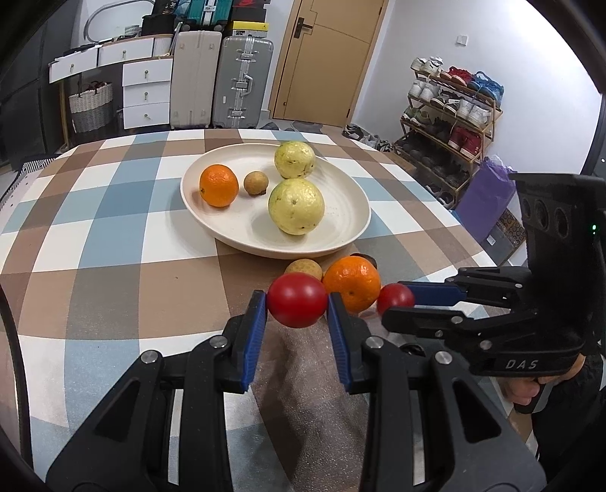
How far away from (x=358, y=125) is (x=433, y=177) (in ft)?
4.47

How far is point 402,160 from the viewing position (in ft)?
4.87

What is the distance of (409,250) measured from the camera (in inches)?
10.27

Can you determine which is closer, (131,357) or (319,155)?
(131,357)

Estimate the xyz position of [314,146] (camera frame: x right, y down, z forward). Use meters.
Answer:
(0.036, -0.182, 0.436)

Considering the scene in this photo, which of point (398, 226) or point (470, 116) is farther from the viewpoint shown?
point (470, 116)

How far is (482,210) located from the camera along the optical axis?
44.34 inches

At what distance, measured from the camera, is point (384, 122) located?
212.4 cm

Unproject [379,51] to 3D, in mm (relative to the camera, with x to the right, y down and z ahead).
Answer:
(932, -2105, 1863)

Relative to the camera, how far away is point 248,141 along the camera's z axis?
1.279 feet

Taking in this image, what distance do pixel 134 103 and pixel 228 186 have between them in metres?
1.67

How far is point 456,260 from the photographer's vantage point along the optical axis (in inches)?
10.75

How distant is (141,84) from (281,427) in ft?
6.02

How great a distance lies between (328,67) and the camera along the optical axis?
1.89 m

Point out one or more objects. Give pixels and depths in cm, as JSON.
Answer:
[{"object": "red tomato", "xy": [297, 300], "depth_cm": 9.7}, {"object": "small brown longan", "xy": [256, 182], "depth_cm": 25.2}]

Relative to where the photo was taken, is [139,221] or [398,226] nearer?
[139,221]

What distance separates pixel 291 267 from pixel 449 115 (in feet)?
5.56

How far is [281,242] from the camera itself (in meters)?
0.22
